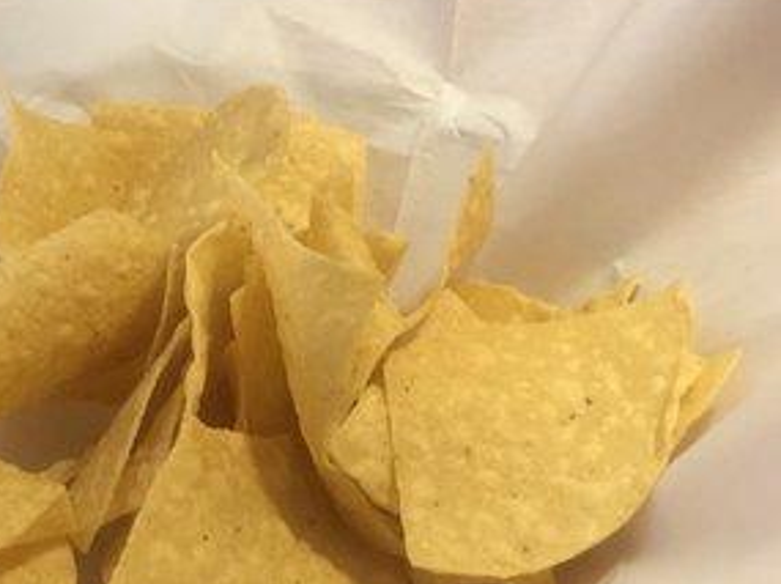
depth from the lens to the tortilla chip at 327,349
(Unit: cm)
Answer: 61.1cm
